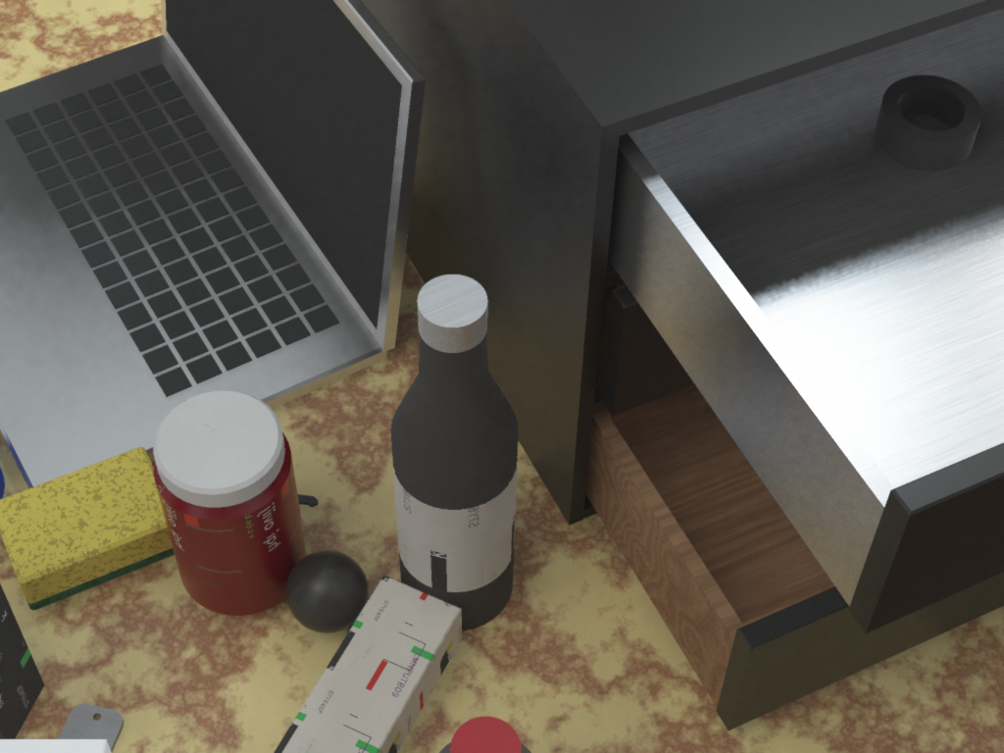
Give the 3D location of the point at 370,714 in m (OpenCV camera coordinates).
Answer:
(-0.064, 0.164, 0.801)

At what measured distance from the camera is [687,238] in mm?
673

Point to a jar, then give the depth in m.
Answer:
(228, 501), 0.786 m

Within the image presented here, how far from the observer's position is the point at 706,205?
778 millimetres

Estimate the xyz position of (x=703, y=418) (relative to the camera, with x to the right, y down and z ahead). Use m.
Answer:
(0.115, 0.024, 0.941)

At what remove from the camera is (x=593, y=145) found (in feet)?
2.261

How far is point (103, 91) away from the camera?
3.610ft

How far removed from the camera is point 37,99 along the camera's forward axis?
3.596 feet

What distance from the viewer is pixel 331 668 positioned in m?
0.816

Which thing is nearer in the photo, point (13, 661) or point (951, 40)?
point (13, 661)

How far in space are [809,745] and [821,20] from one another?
0.359 m

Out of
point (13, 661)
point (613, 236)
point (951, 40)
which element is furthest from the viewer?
point (951, 40)

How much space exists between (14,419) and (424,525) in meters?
0.280

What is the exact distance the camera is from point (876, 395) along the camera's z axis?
70.9 cm

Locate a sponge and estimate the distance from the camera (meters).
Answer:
(84, 527), 0.868 meters

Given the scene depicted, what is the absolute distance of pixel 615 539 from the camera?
0.891 metres

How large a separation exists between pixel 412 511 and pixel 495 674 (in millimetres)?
115

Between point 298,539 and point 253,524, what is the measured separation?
0.183ft

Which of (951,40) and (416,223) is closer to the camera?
(951,40)
